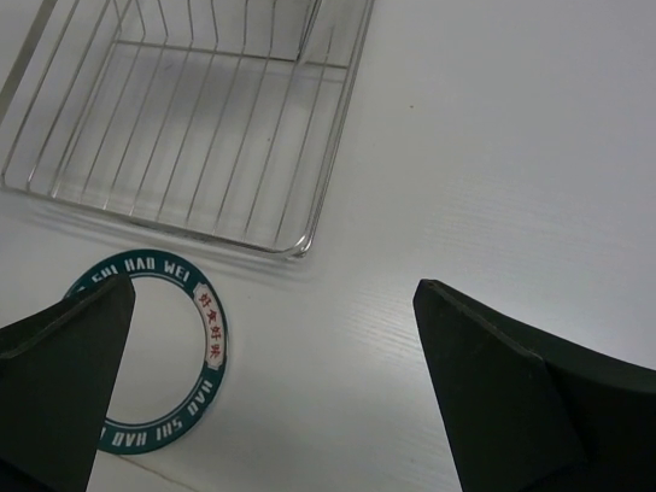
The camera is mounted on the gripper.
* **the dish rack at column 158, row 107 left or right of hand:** left
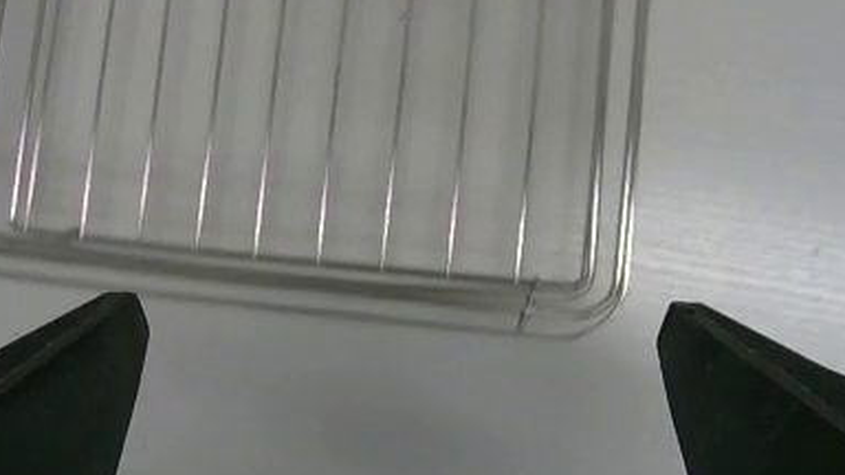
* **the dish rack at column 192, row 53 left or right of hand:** left
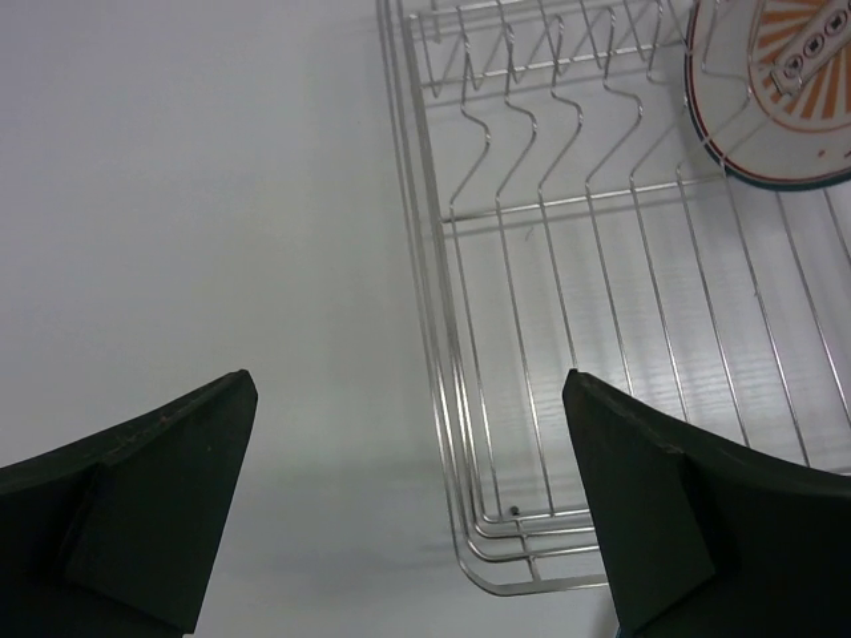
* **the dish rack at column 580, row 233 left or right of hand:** right
